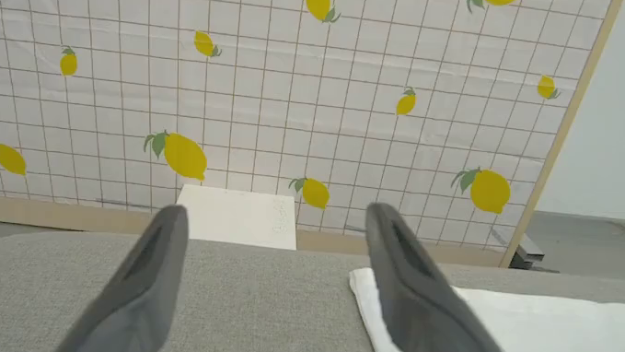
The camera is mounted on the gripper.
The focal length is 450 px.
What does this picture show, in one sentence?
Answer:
Two dark gripper fingers point over a grey textured surface with white cloth-like material at the right, in front of an upright white panel with a grid and yellow lemons.
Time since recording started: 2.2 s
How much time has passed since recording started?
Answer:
2.2 s
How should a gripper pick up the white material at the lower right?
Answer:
Pinch an edge gently and lift slowly.
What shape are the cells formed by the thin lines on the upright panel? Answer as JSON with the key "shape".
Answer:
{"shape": "rectangular"}
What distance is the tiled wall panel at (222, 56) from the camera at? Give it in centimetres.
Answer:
77.2
